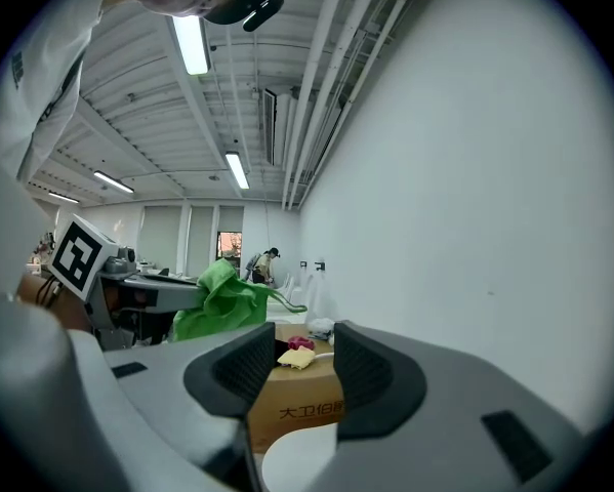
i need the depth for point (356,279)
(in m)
I'd say 1.181 metres.
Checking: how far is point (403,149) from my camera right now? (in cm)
I'd estimate 69.2 centimetres.
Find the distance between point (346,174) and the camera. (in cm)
That's 140.7 centimetres.
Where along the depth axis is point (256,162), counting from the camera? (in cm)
Around 259.9 centimetres.
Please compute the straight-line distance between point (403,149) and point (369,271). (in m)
Just about 0.780 metres.
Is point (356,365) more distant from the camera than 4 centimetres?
Yes
